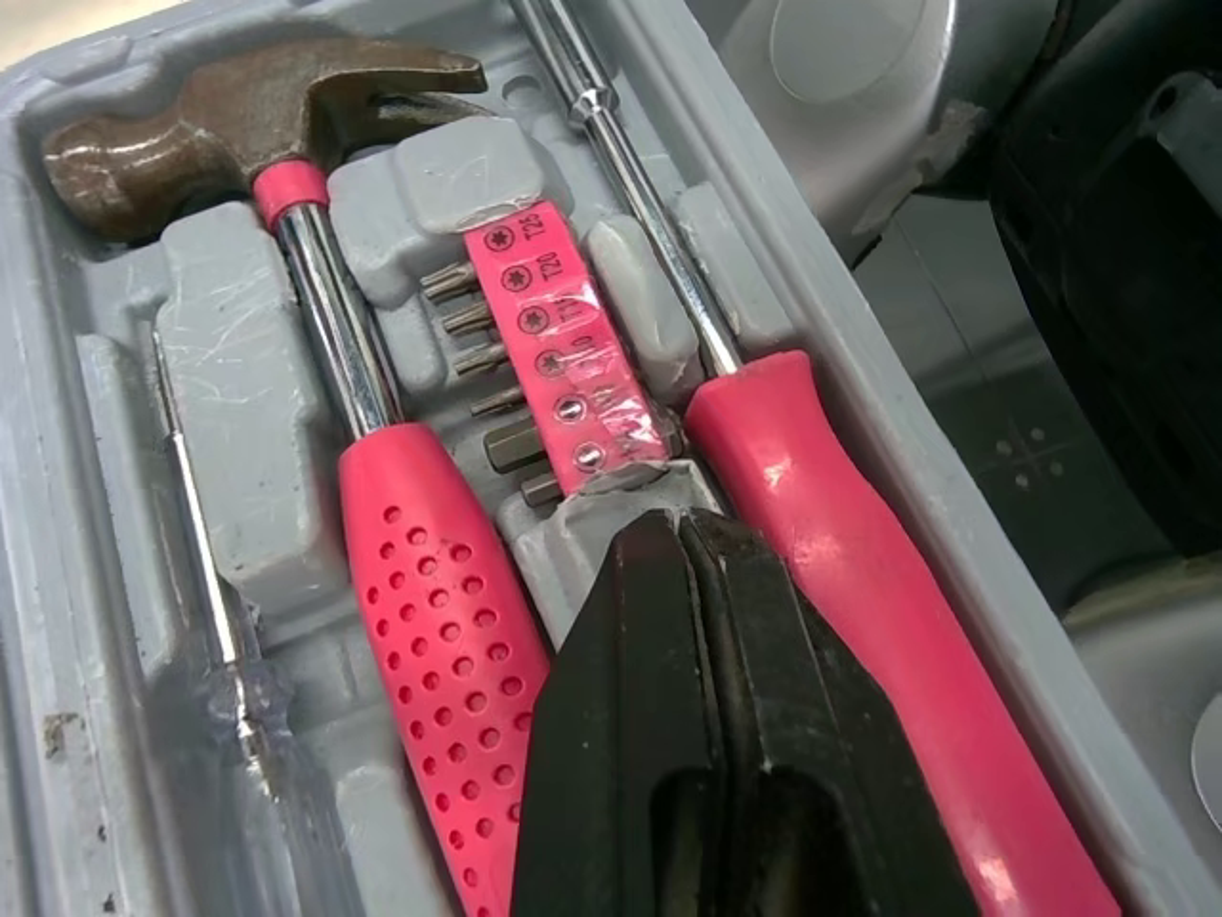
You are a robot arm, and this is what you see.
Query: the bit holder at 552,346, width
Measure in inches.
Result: about 0.6 in
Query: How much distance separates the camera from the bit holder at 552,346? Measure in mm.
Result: about 109 mm
